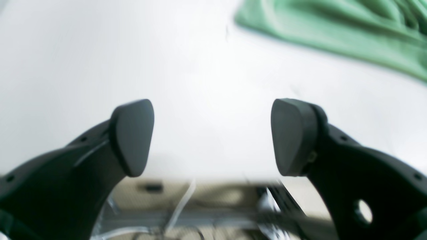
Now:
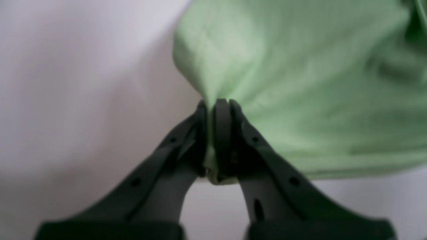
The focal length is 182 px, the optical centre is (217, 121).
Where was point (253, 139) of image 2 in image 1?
on the gripper
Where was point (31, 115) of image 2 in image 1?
[38, 37]
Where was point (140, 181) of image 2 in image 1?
on the gripper
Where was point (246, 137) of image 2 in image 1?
on the gripper
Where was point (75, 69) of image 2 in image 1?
[87, 10]
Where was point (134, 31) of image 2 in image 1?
out of view
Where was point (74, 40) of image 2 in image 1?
out of view
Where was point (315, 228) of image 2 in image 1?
on the gripper
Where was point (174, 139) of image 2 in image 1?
on the gripper
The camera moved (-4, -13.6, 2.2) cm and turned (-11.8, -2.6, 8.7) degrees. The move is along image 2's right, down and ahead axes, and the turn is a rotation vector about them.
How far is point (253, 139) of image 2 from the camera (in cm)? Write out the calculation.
Same point in image 1: it moves with the camera, so can't triangulate
Depth: about 8.8 cm
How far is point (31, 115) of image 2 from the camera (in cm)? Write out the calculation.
Same point in image 1: (38, 37)
Lens distortion: too large to triangulate
Depth: about 23.9 cm
